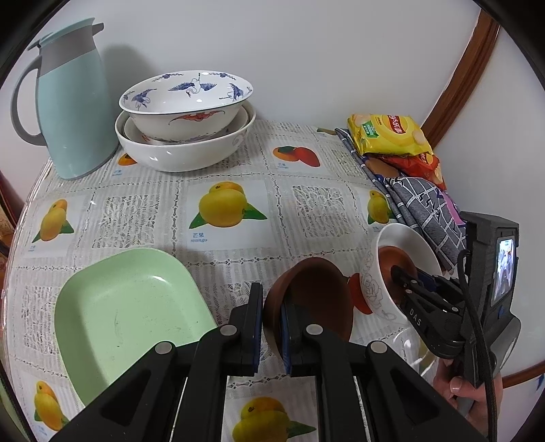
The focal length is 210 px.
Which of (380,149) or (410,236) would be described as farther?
(380,149)

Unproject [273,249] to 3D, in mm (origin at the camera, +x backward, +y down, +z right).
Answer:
(-227, 13, 5)

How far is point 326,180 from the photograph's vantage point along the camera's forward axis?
1.005ft

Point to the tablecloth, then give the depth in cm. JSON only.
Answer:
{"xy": [164, 211], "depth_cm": 21.5}

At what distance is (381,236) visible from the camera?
0.676 feet

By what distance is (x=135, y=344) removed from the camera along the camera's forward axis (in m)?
0.133

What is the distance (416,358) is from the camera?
19.1 centimetres

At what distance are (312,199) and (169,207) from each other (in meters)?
0.183

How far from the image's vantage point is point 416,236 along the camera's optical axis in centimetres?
22.0

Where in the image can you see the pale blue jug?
(72, 102)

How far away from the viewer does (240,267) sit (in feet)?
0.679

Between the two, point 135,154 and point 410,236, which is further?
point 410,236

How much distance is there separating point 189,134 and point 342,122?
388mm

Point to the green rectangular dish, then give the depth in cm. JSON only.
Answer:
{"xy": [129, 313], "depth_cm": 14.4}

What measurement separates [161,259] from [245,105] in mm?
247

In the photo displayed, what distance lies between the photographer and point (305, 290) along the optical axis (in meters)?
0.127

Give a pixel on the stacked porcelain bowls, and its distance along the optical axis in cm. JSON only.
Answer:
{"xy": [184, 102], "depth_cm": 27.1}

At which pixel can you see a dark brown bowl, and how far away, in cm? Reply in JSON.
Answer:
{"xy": [317, 296], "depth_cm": 12.9}

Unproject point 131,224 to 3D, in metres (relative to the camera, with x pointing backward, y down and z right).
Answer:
(-0.197, -0.013, -0.153)

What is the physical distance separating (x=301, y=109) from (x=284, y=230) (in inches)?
12.02

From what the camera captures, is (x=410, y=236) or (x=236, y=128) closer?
(x=410, y=236)

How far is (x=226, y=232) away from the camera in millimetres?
221
